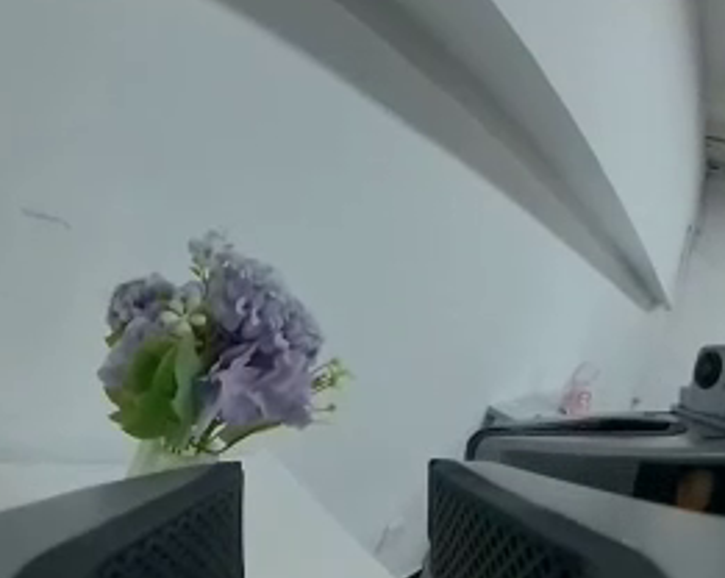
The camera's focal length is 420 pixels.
What is the true 3D distance from the spot at pixel column 301, row 496 to the spot at pixel column 176, row 20? -> 625 mm
Which one is closer to the lens, the spot at pixel column 81, row 307 or the spot at pixel column 298, row 282, in this image? -> the spot at pixel column 81, row 307
What's the 3D distance the spot at pixel column 81, row 307 to the spot at pixel column 34, row 309? -> 50 mm
Can you tell if the spot at pixel column 301, row 496 is more than 300 mm away from the camera? -> yes
Is the camera closer to the spot at pixel column 668, row 370 than to the spot at pixel column 181, row 304? -> no
Give me the direct distance from the spot at pixel column 668, row 370 to the spot at pixel column 181, row 304. -> 4537 mm
I'm checking: the spot at pixel column 176, row 20 further than 210 mm from the camera? -> yes
The spot at pixel column 34, row 309: more than 730 mm from the lens or not? -> no
